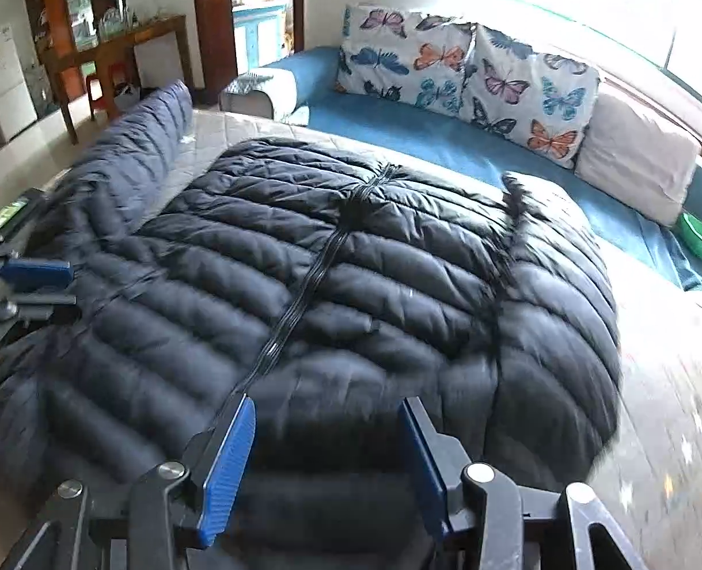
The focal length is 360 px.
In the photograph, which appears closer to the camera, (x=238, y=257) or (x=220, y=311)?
(x=220, y=311)

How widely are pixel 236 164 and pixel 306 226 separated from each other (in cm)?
13.8

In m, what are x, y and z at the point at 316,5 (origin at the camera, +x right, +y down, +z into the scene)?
(-0.146, -1.495, 1.443)

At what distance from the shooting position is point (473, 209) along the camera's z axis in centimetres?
35.2

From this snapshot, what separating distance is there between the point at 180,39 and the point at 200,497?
8.484 feet

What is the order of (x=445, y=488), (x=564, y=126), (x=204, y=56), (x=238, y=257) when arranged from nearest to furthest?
(x=445, y=488) < (x=238, y=257) < (x=564, y=126) < (x=204, y=56)

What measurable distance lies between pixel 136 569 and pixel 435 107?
5.194ft

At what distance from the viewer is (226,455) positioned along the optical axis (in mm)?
78

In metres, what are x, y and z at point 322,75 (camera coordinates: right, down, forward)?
(-0.101, -0.857, 1.257)

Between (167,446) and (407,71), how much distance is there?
153.2 centimetres

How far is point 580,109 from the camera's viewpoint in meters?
1.115

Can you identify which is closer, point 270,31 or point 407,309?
point 407,309

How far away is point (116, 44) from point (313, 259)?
7.095 feet

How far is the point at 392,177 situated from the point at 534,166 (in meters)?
1.077

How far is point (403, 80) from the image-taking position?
1306mm

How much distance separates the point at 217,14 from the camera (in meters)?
1.651

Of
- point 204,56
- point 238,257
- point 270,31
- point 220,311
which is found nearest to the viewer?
point 220,311

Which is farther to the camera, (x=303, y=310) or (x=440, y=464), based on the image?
(x=303, y=310)

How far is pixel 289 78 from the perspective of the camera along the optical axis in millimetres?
1076

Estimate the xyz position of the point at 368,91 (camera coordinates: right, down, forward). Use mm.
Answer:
(88, -839, 1374)

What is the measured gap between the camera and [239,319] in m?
0.239

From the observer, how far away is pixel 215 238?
296 mm

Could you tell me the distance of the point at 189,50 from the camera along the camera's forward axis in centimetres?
180.7
